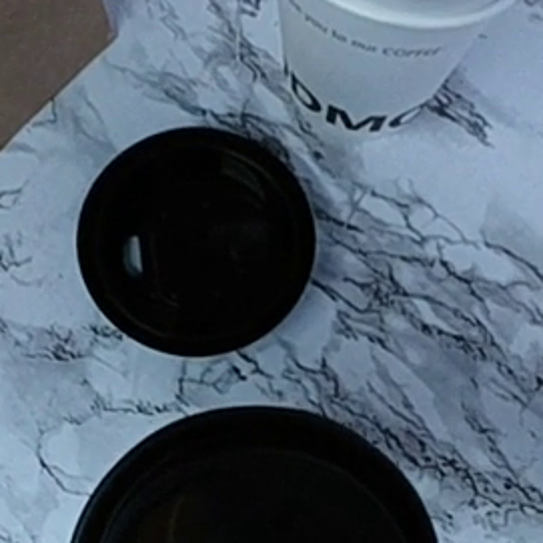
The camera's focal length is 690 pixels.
### Set the gripper width for the loose black lid: how wide is it in inches? Leave out the unit.
3.6

